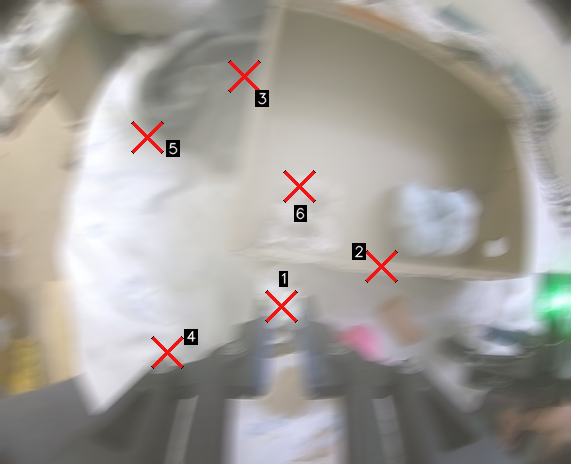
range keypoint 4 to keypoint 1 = 121 millimeters.
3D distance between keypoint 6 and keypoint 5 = 171 millimeters.
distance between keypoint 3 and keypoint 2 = 218 millimeters.
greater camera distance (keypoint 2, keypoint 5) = Keypoint 5.
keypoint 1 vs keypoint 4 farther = Keypoint 4.
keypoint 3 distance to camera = 196 millimeters.
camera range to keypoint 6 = 194 millimeters.
